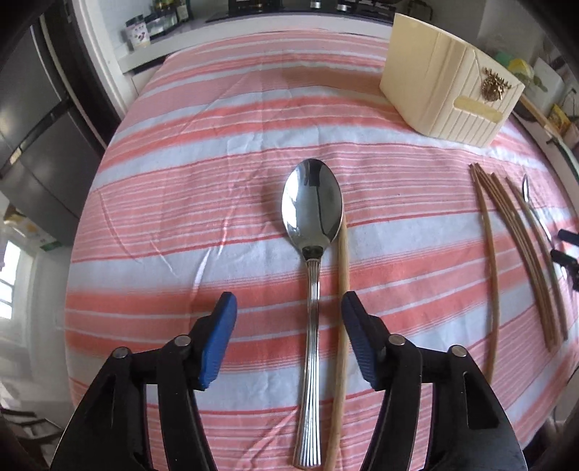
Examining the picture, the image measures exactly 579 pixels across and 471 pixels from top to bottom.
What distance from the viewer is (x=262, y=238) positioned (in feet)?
0.467

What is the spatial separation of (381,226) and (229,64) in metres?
0.342

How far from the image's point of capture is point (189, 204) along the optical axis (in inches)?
6.09

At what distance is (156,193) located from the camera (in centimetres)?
16.1

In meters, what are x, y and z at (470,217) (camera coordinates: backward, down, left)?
(-0.149, -0.020, -0.163)

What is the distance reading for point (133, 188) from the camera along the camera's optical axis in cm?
16.4

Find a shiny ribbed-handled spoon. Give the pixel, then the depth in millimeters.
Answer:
(312,253), 134 millimeters

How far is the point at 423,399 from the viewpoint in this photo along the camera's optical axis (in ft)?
0.308

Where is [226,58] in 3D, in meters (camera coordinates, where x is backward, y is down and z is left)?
(-0.290, -0.324, 0.109)

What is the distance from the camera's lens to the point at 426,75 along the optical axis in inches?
5.52

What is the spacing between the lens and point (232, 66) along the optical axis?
0.877 ft

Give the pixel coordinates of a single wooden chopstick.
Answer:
(340, 326)

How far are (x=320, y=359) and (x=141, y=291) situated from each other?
0.123 meters

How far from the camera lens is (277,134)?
0.606 feet

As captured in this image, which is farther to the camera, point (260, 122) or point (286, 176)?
point (260, 122)

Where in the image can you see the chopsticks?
(521, 253)

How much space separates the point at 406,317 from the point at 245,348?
98 millimetres

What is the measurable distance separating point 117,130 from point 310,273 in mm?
314

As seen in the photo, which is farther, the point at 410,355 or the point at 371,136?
the point at 371,136

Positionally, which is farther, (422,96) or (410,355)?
(422,96)

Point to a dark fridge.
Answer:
[39, 120]
